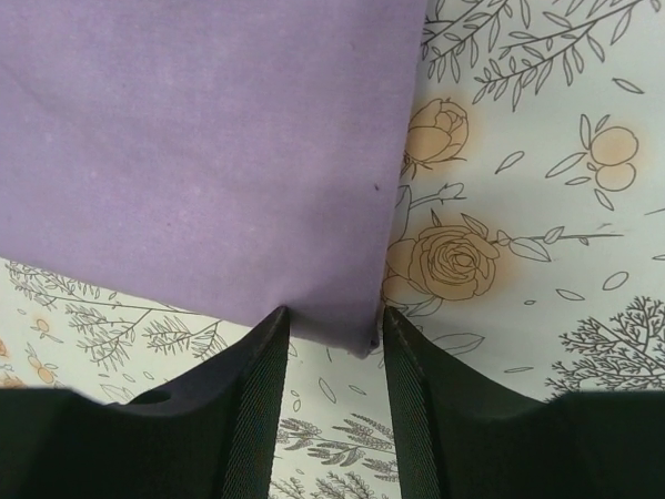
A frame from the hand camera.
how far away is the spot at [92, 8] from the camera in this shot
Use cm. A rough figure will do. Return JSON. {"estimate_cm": 13}
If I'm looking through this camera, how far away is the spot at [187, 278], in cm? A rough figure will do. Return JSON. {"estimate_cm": 16}
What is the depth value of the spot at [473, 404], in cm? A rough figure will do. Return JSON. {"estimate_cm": 7}
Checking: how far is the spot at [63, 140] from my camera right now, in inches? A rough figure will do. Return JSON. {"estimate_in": 6}
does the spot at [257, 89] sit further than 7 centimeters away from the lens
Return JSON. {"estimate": true}
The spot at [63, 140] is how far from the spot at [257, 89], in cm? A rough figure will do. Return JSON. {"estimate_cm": 8}
